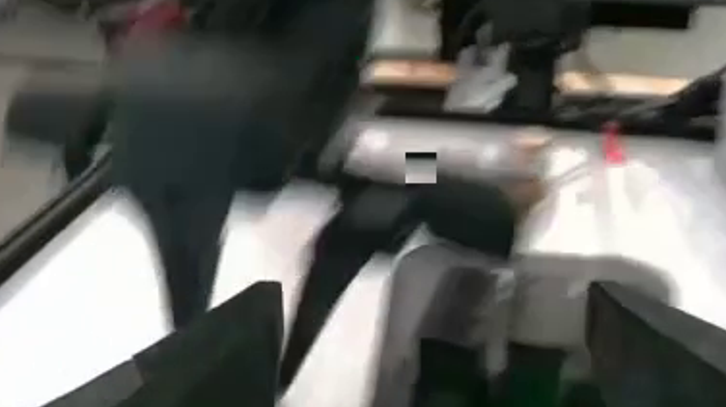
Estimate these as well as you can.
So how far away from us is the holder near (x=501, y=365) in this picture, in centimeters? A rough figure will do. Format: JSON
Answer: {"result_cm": 27}
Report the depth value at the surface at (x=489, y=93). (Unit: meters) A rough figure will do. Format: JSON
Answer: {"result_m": 0.68}
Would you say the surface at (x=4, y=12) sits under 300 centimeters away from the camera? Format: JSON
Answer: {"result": false}
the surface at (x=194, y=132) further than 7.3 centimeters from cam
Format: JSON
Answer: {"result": true}
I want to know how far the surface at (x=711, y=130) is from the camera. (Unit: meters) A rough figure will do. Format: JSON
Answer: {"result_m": 0.60}
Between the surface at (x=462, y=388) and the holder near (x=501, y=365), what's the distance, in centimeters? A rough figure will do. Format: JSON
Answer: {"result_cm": 2}
